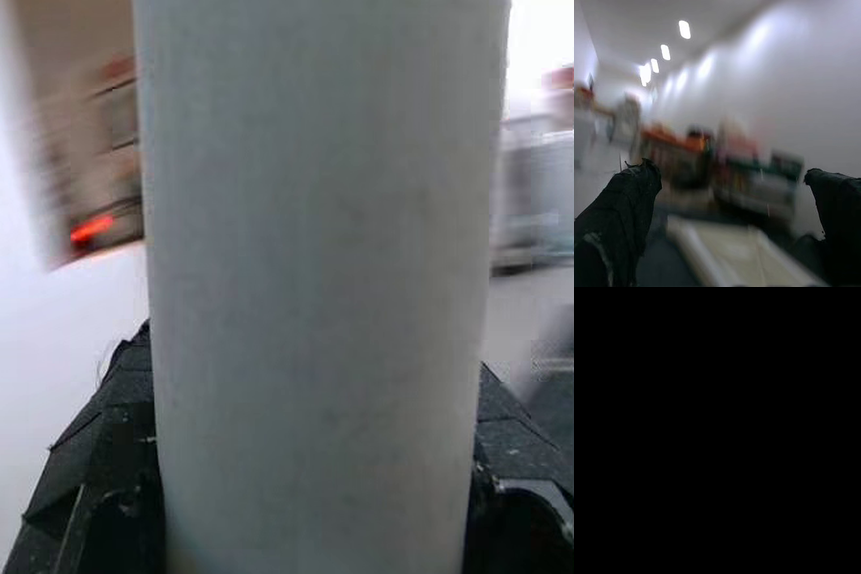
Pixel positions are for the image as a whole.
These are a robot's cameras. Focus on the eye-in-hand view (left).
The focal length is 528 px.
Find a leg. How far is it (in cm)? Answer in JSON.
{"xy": [323, 264], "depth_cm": 5.3}
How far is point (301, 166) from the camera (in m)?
0.052
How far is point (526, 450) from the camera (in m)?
0.064
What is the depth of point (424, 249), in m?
0.055
